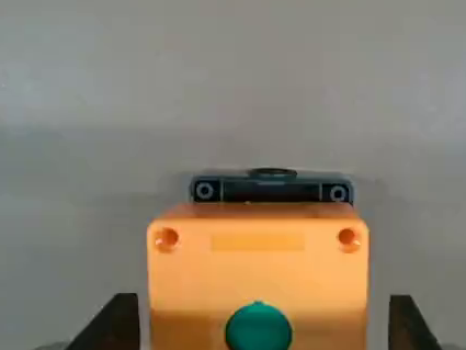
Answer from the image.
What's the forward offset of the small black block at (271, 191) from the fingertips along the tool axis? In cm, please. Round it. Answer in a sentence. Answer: The gripper's remaining advance to be level with the small black block at (271, 191) is 3 centimeters.
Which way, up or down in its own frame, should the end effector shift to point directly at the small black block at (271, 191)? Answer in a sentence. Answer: For pointing at the small black block at (271, 191), the required vertical shift in the tool frame is up.
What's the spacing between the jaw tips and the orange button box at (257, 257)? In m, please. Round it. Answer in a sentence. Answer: The orange button box at (257, 257) lies roughly 0.03 meters from the fingertips.
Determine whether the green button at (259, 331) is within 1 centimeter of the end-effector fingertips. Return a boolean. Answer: false
